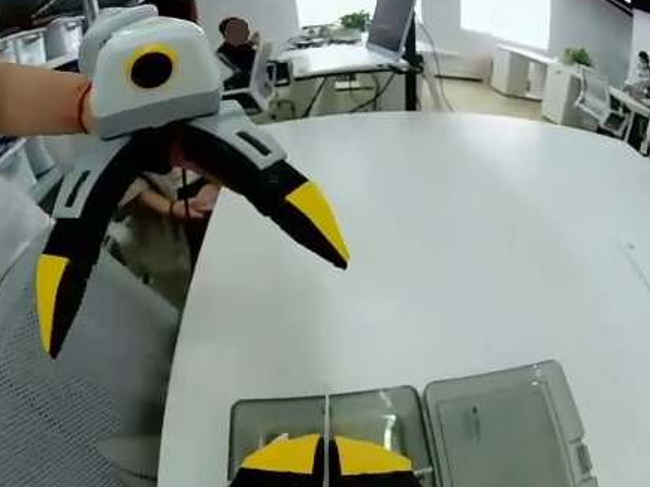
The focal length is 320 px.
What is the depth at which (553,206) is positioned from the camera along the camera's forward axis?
0.37 m

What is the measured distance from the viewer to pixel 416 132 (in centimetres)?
56.9

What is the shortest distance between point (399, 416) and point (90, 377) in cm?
23.5

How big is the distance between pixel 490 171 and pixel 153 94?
467 mm

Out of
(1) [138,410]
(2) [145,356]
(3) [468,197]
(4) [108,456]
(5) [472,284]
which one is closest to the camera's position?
(4) [108,456]

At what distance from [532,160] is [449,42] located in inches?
176.31

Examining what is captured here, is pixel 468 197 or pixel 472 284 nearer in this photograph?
pixel 472 284

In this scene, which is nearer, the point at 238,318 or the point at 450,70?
the point at 238,318

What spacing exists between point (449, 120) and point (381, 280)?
0.51 metres

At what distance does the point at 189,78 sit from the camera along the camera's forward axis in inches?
5.67

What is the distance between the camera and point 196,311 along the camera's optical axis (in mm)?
287

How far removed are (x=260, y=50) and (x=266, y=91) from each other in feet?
1.23

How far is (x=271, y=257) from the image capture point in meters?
0.33

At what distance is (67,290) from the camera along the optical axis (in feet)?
0.37

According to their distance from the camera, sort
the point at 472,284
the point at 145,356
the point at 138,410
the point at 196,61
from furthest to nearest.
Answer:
the point at 472,284 → the point at 145,356 → the point at 138,410 → the point at 196,61

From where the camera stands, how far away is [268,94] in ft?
7.21

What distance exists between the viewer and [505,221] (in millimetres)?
348

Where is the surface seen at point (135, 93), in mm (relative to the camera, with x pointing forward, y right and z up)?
(134, -99, 85)

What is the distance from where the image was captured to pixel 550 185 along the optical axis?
1.358ft

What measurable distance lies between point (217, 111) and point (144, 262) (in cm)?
90.4

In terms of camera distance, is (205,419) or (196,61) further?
(205,419)

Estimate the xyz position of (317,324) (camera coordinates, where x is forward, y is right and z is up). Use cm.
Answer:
(26.2, -0.6, -6.9)

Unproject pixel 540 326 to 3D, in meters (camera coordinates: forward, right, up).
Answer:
(0.234, 0.197, -0.067)
